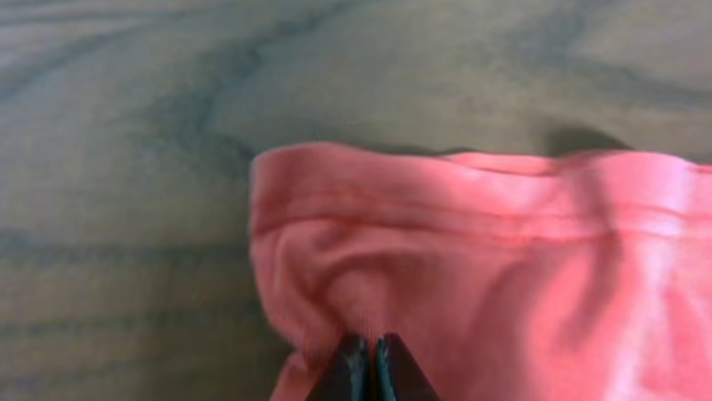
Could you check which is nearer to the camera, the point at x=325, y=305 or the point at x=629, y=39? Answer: the point at x=325, y=305
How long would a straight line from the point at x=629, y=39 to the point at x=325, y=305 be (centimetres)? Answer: approximately 12.8cm
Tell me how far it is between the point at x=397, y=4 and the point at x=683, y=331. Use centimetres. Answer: approximately 12.6cm
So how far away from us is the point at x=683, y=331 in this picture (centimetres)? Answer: approximately 10.5cm
